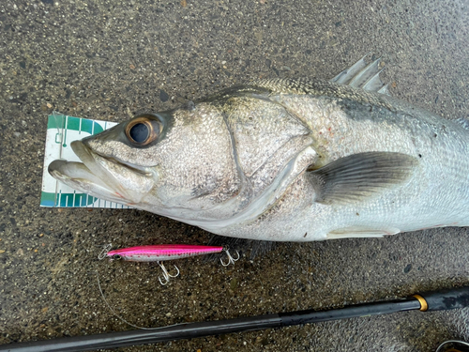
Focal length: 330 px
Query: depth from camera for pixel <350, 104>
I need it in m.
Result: It's 0.286 m away.
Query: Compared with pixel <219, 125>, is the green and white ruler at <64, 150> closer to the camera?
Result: nope
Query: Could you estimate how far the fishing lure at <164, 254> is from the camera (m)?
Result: Around 0.313 m.
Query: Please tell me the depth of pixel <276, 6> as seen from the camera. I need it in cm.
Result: Roughly 39.2 cm from the viewpoint.
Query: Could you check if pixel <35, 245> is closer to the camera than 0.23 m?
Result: nope
